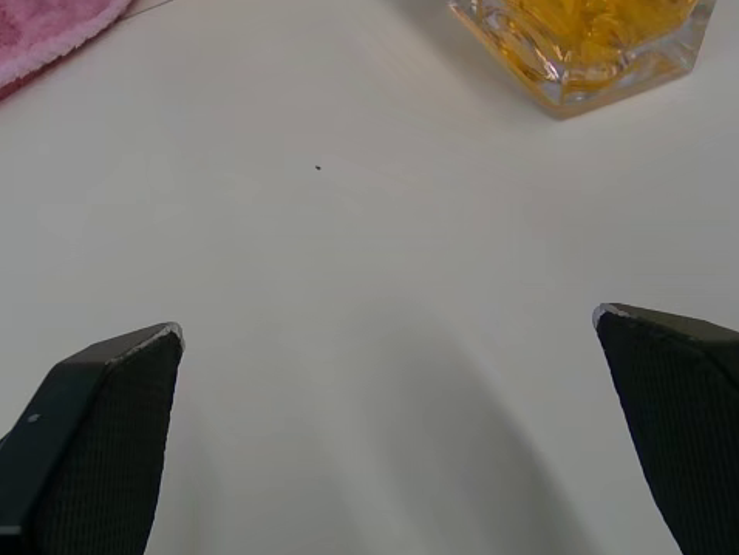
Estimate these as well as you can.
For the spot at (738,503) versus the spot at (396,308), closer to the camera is the spot at (738,503).
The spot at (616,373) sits 98 mm from the camera.
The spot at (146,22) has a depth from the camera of 288 mm.
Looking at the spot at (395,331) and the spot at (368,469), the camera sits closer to the spot at (368,469).
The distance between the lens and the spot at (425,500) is 134 mm.
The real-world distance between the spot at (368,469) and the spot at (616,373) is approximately 63 mm.
